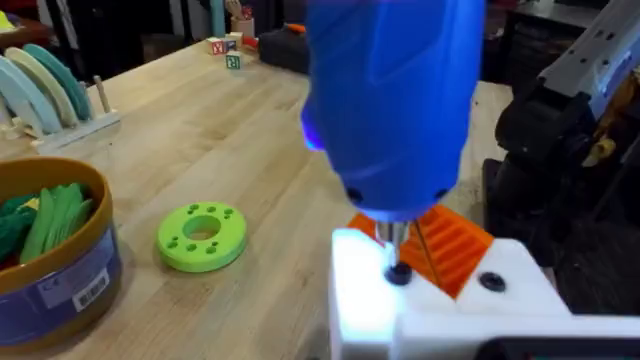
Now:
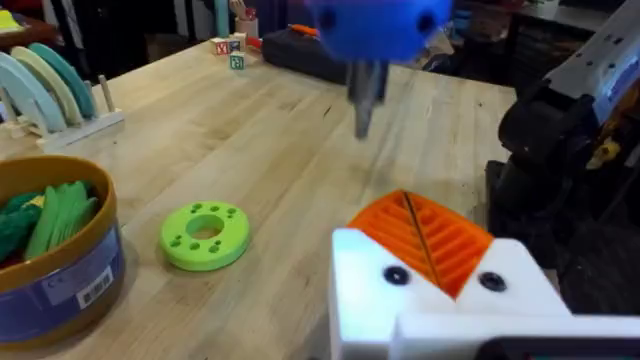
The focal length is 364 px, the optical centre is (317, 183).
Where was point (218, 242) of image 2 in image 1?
[215, 243]
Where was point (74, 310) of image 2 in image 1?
[70, 312]
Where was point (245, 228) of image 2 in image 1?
[242, 229]
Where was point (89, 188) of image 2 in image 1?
[84, 190]
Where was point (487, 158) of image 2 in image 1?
[484, 156]
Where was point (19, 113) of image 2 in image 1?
[14, 115]
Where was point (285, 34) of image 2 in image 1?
[281, 33]
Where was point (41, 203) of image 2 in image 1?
[36, 205]
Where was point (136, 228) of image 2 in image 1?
[132, 229]
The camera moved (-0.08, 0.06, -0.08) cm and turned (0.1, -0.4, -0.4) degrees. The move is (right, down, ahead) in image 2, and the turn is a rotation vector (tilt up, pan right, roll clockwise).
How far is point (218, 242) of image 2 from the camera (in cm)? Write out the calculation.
Match in image 1: (215, 243)
Lens distortion: small
With the camera's turn undone = (215, 243) rotated by (-0.1, 0.4, 0.4) degrees = (217, 243)
Parallax in x = 217 - 218 = -1 px, too small to triangulate
Estimated depth ≈ 36.0 cm
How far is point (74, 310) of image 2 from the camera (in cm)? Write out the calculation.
Match in image 1: (70, 312)
Lens distortion: small
With the camera's turn undone = (70, 312) rotated by (-0.1, 0.4, 0.4) degrees = (73, 310)
Parallax in x = 73 - 74 = -1 px, too small to triangulate
Estimated depth ≈ 26.7 cm
